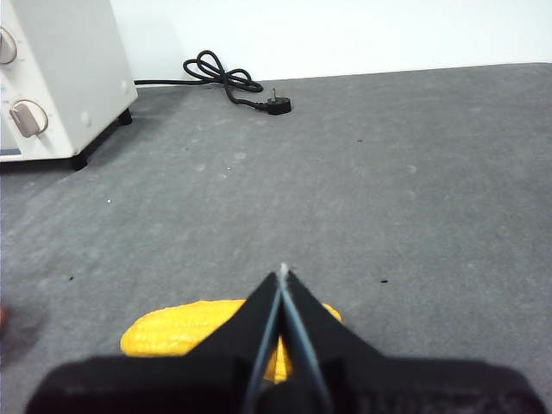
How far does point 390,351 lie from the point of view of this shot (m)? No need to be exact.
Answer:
Point 390,351 sits about 0.24 metres away.
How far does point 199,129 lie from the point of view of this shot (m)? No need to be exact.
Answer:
Point 199,129 sits about 0.56 metres away.
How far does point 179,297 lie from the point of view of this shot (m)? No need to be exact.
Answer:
Point 179,297 sits about 0.29 metres away.
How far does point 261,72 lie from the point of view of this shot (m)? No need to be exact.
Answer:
Point 261,72 sits about 0.73 metres away.
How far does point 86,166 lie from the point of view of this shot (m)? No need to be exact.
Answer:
Point 86,166 sits about 0.48 metres away.
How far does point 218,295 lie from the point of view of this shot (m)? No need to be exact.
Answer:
Point 218,295 sits about 0.29 metres away.
